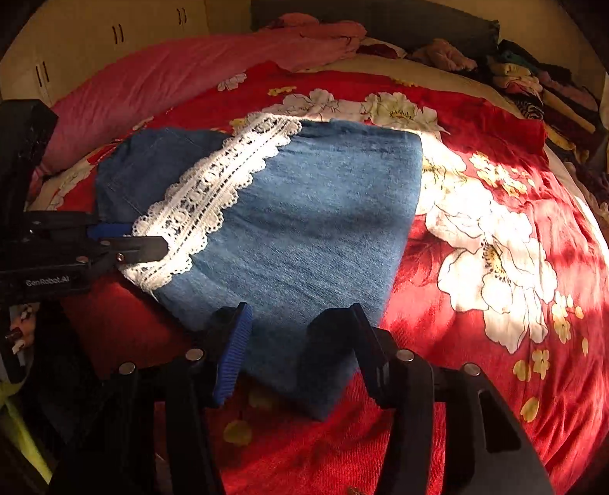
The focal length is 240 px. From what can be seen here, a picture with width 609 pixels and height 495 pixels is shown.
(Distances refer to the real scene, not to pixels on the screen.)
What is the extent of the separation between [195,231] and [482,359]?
20.6cm

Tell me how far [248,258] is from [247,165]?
0.277 ft

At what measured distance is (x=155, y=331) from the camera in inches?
5.11

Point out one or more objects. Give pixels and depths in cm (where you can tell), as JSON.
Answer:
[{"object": "lighter denim", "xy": [311, 227], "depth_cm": 15.3}, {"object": "lace", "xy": [210, 197]}, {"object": "pink quilt", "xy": [159, 75], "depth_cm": 38.9}]

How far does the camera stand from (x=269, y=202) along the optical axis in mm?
163

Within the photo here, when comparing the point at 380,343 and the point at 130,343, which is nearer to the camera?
the point at 380,343

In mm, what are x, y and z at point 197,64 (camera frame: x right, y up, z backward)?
(-275, 479, -437)

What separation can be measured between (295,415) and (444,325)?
0.327ft

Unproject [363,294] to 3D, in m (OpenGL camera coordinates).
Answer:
(0.033, -0.026, -0.129)

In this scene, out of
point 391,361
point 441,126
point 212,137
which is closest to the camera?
point 391,361

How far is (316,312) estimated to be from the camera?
4.82 inches

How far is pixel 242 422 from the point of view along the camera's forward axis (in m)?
0.10

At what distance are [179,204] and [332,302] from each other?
5.21 inches

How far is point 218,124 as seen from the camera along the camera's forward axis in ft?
1.00

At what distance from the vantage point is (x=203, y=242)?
15.1 centimetres

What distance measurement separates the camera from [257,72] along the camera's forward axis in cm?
51.9

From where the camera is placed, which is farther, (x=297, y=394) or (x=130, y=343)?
(x=130, y=343)

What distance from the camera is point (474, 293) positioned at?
0.423 ft
